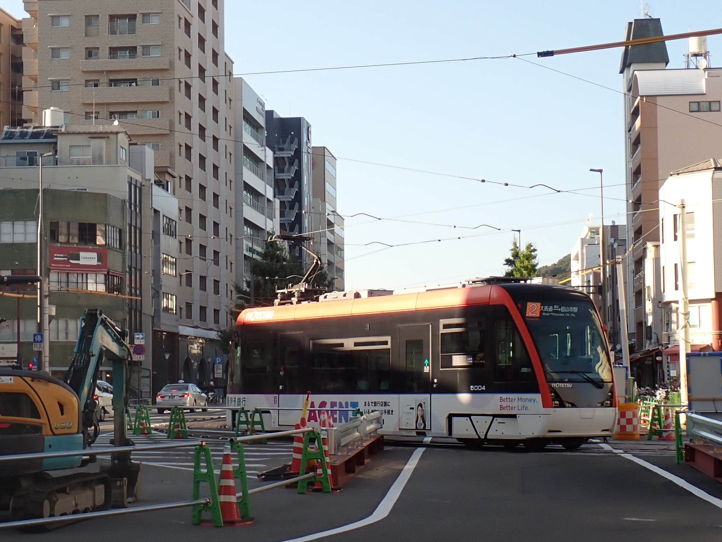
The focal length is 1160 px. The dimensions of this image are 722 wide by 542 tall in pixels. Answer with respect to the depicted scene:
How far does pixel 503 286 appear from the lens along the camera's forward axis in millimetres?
24025

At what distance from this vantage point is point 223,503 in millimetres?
12736

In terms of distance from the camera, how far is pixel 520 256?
76765mm

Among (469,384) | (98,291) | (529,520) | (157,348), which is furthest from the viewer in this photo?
(157,348)

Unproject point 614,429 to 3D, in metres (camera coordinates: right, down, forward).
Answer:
(5.22, 3.25, 23.95)

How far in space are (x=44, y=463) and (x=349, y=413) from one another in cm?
1386

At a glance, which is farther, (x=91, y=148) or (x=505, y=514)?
(x=91, y=148)

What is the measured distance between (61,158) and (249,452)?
182ft

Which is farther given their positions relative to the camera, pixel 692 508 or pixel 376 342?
pixel 376 342

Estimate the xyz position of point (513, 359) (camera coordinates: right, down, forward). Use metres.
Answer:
(3.07, 1.78, 23.43)

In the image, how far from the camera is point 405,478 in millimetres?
18094

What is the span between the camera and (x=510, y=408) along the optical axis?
76.9ft

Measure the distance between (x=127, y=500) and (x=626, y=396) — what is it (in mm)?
24035

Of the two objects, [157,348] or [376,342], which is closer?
[376,342]

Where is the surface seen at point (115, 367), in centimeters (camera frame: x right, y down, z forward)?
(-356, 140, 1675)

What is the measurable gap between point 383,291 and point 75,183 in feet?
169

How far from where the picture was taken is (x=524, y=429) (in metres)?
23.3

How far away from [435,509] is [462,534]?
2.29m

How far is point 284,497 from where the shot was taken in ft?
51.3

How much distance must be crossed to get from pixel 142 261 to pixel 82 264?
7112 millimetres

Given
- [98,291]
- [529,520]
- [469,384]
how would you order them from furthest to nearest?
[98,291]
[469,384]
[529,520]

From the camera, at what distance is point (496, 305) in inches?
938

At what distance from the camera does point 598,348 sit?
78.7 feet
